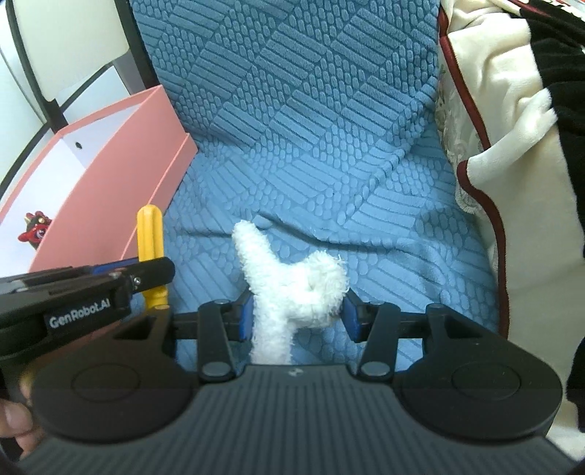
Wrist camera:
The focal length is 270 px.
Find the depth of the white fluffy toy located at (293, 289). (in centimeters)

I'd estimate 12.7 cm.

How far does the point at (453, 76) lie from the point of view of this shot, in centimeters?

Somewhere near 19.1 cm.

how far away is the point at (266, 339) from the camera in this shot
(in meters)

The point at (266, 339) sits about 0.114 m away.

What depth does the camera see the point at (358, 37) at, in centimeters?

The camera is 23.8 cm from the point at (358, 37).

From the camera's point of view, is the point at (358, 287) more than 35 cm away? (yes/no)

No

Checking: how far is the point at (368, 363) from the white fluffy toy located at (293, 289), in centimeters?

Looks like 7.1 cm.

